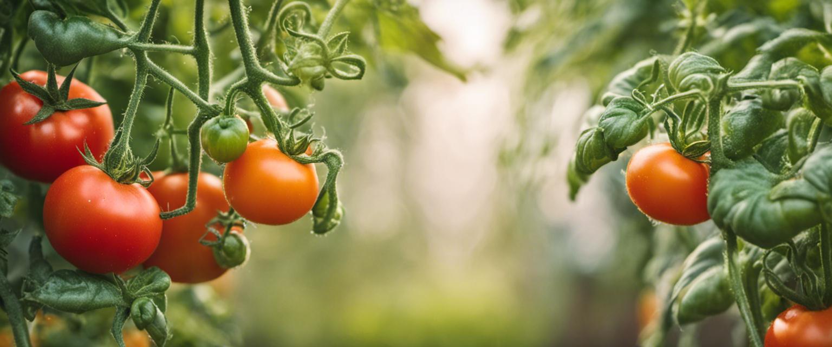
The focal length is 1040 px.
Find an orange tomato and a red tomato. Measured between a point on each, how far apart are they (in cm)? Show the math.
Orange tomato: pixel (270, 185), depth ≈ 58.9 cm
Red tomato: pixel (101, 220), depth ≈ 59.6 cm
Offset in the image plane ≈ 10.0 cm
Depth offset = 59.6 - 58.9 = 0.7 cm
Total distance = √(offset in the image plane² + depth offset²) = √(10.0² + 0.7²) = 10.0 cm
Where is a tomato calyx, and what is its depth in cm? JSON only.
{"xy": [53, 95], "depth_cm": 61.8}
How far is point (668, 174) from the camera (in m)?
0.577
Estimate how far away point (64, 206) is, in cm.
59.4
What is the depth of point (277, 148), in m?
0.603
